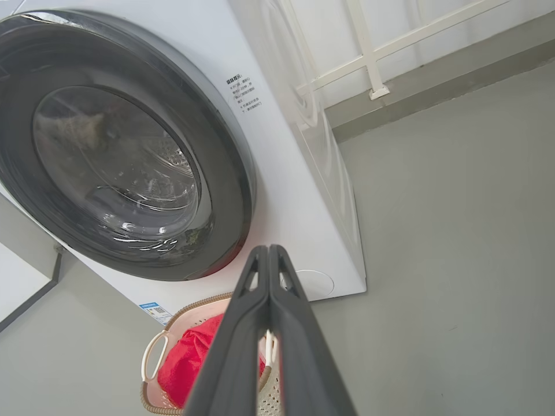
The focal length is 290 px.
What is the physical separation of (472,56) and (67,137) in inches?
50.90

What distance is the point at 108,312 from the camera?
101.7 cm

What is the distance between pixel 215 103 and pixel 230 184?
0.110m

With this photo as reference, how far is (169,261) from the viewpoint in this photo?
52.7cm

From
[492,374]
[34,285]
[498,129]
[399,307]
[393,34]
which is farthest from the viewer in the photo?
[34,285]

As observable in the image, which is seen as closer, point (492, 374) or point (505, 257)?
point (492, 374)

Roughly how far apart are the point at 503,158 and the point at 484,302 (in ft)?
1.364

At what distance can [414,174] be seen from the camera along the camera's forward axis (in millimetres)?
821

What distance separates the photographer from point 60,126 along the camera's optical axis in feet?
1.430

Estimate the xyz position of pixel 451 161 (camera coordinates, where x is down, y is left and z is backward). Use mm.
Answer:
(-127, -472, -793)

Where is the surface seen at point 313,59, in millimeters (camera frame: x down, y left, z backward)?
(-555, -132, -1058)

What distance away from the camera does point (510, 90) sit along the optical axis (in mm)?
921

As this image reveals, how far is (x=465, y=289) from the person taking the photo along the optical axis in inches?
20.17

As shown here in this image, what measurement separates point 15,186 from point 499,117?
47.13 inches

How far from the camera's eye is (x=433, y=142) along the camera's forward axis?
2.946ft

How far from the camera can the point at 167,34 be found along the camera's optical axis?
31.8cm

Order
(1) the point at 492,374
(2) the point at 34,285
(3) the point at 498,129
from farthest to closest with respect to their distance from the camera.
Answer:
(2) the point at 34,285
(3) the point at 498,129
(1) the point at 492,374

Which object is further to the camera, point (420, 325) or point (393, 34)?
point (393, 34)

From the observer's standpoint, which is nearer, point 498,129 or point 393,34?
point 498,129

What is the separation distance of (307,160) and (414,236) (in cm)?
38.1

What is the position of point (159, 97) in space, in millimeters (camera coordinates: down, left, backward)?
(-133, 141, -328)

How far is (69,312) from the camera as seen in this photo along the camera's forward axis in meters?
1.168

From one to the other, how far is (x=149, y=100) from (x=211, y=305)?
0.433 meters
